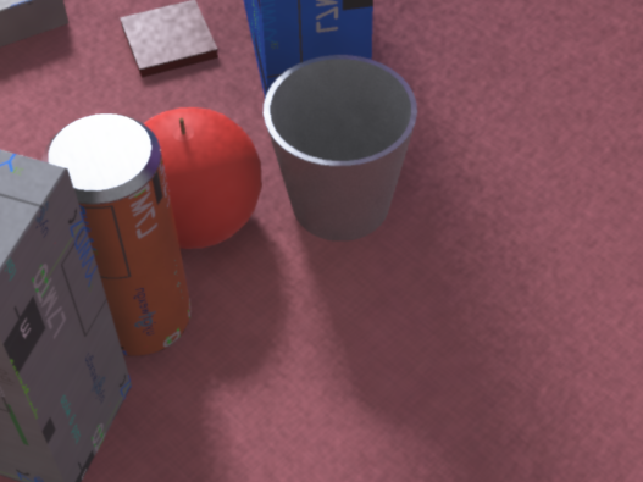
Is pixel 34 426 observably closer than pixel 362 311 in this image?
Yes

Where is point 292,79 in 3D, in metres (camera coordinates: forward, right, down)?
(0.610, -0.016, -0.088)

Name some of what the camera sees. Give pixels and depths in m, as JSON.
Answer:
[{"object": "tile", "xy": [168, 38], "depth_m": 0.728}, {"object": "cup", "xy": [341, 128], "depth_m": 0.646}, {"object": "can", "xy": [128, 226], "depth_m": 0.504}]

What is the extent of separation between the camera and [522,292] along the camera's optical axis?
612 millimetres

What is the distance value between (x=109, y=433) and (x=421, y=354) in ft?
0.540

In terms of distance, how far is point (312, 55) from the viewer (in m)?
0.654

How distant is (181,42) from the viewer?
2.381 feet

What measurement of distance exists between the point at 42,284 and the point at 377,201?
21.7 centimetres

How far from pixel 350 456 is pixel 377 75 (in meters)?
0.206

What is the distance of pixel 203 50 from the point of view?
721mm

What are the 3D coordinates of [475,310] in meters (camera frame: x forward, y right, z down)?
(0.606, 0.083, 0.038)

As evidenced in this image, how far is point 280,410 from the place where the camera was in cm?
57.1

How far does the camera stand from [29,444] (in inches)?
19.88

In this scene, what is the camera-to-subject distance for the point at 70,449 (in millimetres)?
524

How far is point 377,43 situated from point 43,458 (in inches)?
14.08

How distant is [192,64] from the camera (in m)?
0.724

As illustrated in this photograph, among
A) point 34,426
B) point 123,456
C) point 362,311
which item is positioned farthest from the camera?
point 362,311

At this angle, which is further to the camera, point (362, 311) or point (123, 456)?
point (362, 311)
